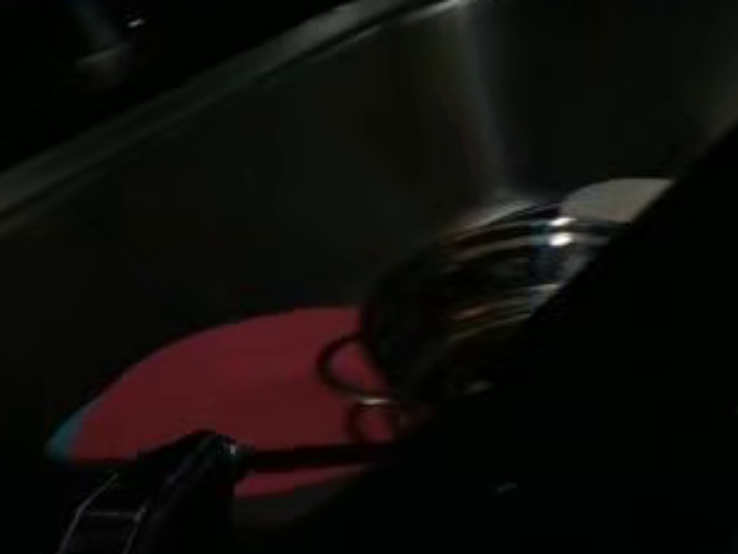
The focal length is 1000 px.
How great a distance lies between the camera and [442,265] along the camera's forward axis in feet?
1.717

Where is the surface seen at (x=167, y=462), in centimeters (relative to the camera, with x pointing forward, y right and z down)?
(9.8, -2.0, 1.8)

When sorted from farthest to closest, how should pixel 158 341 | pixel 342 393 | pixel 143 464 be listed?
pixel 158 341, pixel 342 393, pixel 143 464

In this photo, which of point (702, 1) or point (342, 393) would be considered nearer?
point (342, 393)

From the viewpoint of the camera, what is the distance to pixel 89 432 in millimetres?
488

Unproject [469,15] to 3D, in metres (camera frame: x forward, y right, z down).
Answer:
(0.726, 0.072, -0.187)

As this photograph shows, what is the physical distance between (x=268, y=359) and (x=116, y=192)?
0.456 ft

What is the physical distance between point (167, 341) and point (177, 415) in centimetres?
10.4

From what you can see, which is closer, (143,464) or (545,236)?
(143,464)

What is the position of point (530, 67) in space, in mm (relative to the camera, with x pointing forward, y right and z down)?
(723, 116, -151)

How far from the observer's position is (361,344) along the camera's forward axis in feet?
1.512

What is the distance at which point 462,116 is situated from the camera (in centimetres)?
73.5

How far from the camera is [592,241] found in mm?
526

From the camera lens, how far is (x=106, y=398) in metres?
0.513

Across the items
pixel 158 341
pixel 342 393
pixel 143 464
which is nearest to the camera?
pixel 143 464

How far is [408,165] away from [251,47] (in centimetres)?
13.4

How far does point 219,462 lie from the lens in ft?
0.351

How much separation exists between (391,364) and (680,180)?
215 millimetres

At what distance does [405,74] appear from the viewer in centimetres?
71.7

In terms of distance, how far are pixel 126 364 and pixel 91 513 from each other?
1.629 feet

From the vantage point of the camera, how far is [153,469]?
97mm

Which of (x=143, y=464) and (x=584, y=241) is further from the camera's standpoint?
(x=584, y=241)

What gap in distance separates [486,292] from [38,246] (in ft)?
0.787
